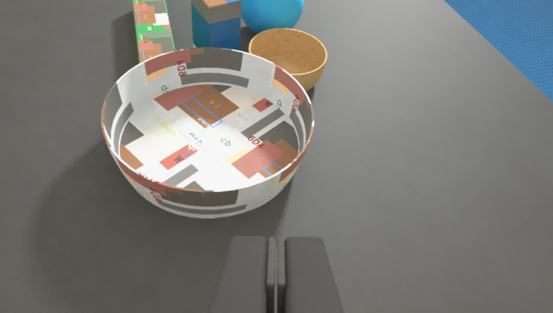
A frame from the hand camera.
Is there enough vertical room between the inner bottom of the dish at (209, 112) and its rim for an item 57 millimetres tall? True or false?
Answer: False.
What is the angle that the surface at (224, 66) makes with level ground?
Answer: 81°.
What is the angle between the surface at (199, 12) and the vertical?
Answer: 0°.
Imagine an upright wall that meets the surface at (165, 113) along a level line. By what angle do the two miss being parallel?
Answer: 90°.
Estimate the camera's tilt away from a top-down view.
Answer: 42°.
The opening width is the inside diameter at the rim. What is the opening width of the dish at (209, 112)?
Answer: 127 millimetres.
